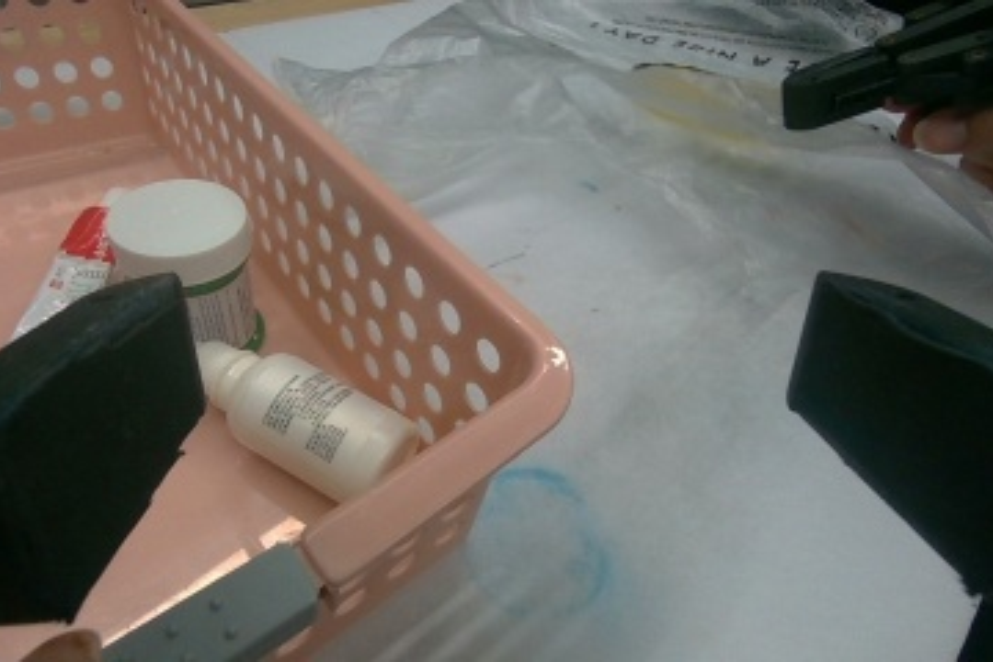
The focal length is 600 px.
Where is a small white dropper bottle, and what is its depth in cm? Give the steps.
Pixel: (310, 420)
Endpoints: (272, 458), (320, 371)
Size in pixels = sqrt((320 - 272)^2 + (458 - 371)^2) = 99 px
True size: about 2.8 cm
Distance = focal length * true size / size in pixels = 600 * 2.8 / 99 = 17.0 cm
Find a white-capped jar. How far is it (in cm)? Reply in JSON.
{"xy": [188, 255], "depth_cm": 17.1}
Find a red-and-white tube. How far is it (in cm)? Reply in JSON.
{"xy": [70, 271], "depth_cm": 21.0}
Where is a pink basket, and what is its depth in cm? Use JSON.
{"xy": [434, 296], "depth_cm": 15.1}
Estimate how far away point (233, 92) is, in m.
0.20
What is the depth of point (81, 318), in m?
0.07
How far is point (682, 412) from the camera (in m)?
0.23
